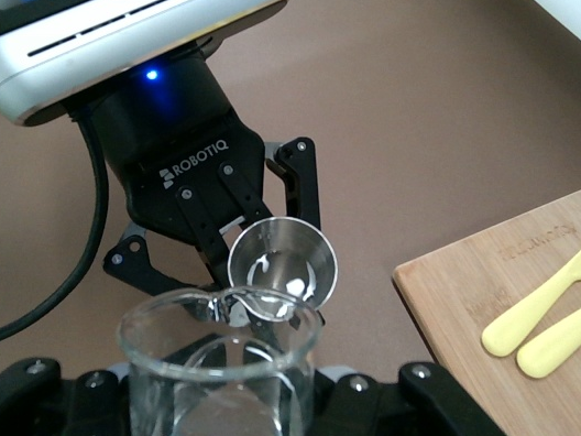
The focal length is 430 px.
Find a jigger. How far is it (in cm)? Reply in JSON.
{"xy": [283, 265], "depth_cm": 20.3}
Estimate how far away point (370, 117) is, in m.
0.461
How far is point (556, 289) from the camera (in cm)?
32.3
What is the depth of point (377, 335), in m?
0.347
